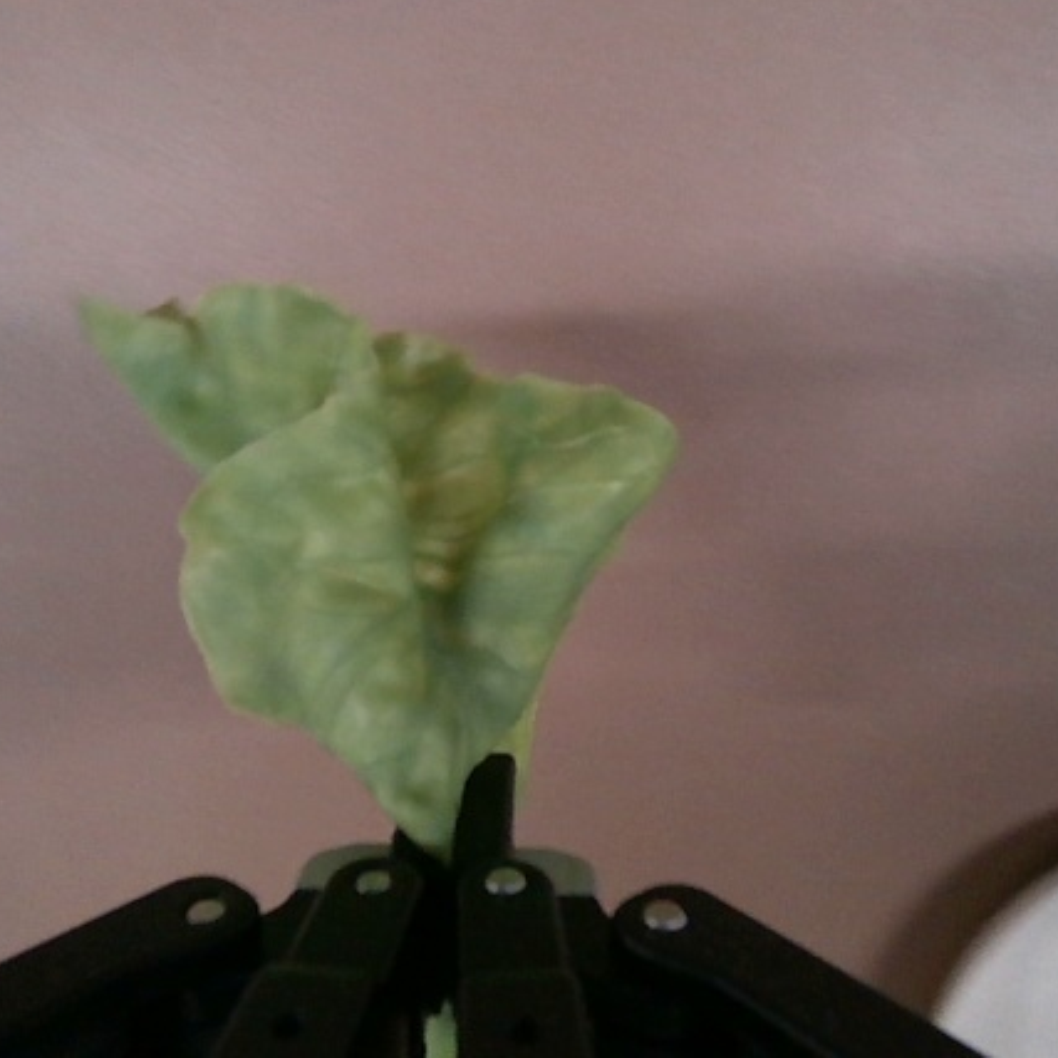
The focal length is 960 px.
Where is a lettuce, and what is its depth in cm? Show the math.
Pixel: (405, 538)
Edge pixels: (225, 698), (403, 335)
Size in the image = sqrt((403 - 225)**2 + (698 - 335)**2) = 404 px
Physical size ~ 6.0 cm
Distance from the camera = focal length * physical size / size in the image = 960 * 6.0 / 404 = 14.3 cm
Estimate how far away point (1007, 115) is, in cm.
27.3
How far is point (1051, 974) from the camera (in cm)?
32.5
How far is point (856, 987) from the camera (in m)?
0.10
